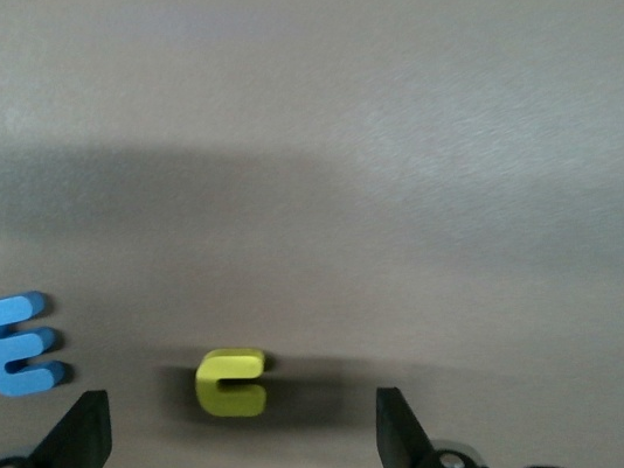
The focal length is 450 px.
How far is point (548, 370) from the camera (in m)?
0.17
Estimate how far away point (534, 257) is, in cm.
16.0
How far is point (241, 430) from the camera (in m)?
0.17
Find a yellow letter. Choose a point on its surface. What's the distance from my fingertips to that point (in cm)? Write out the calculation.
Where the fingertips would meet: pixel (243, 395), depth ≈ 16.4 cm
Yellow letter: pixel (226, 400), depth ≈ 16.2 cm
Forward = object depth − fingertip depth = 16.2 − 16.4 = -0.2 cm
Right of the fingertips ≈ -0.6 cm
Down from the fingertips ≈ 0.1 cm
Straight-line distance = √(forward² + right² + down²) = √((-0.2)² + (-0.6)² + 0.1²) = 0.6 cm
